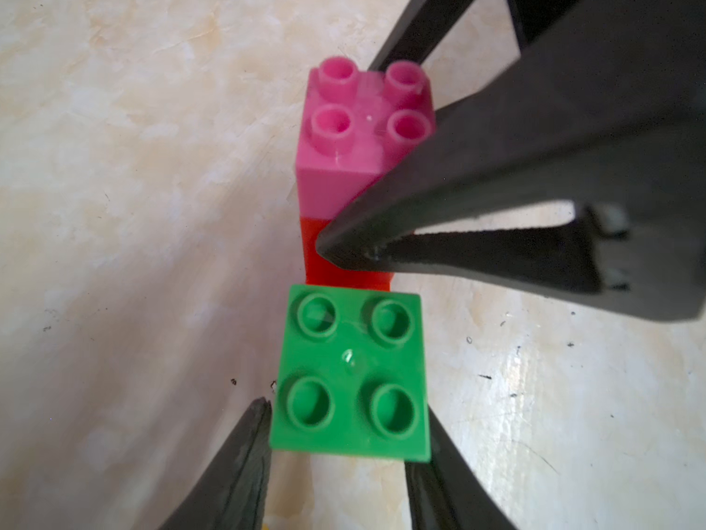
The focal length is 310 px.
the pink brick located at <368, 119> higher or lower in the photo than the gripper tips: higher
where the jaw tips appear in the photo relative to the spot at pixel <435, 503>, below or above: above
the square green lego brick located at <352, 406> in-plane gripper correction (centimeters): 0 right; 3 up
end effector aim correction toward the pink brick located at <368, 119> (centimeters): 1 right; 8 up
